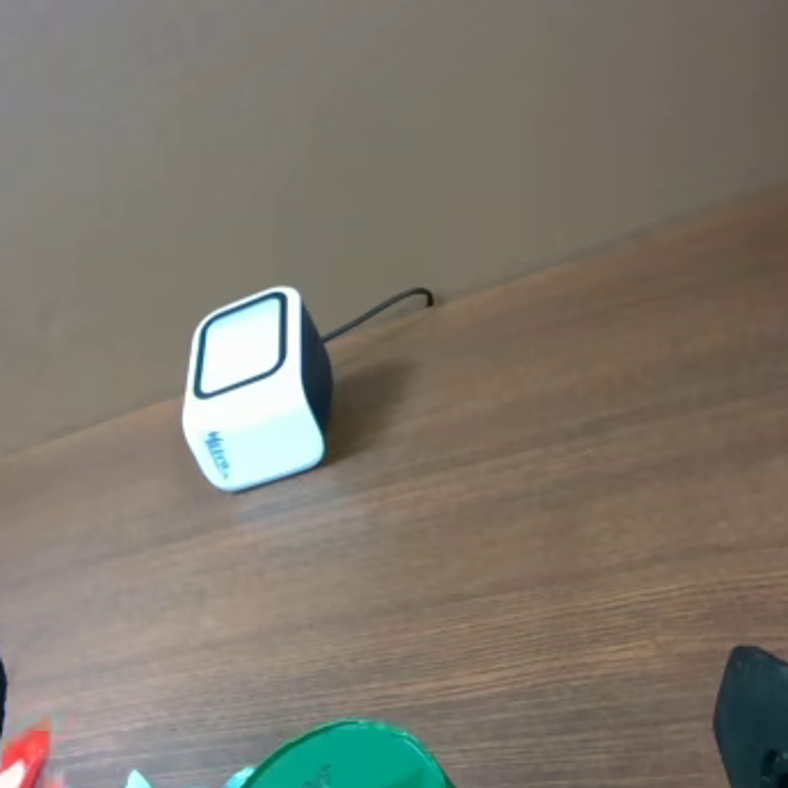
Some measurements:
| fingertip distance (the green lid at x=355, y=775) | 11.0 cm |
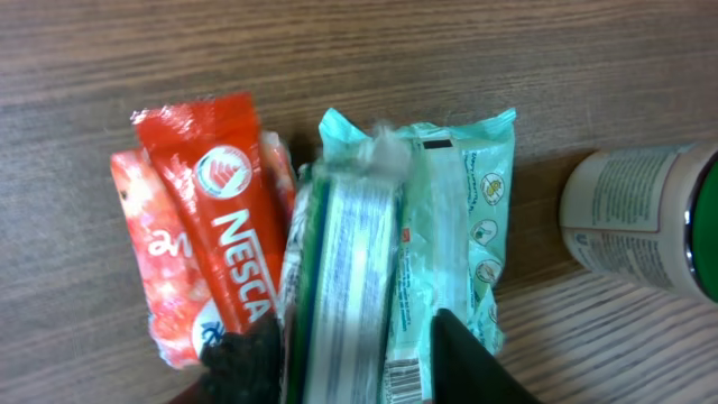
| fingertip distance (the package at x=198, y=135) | 6.9 cm |
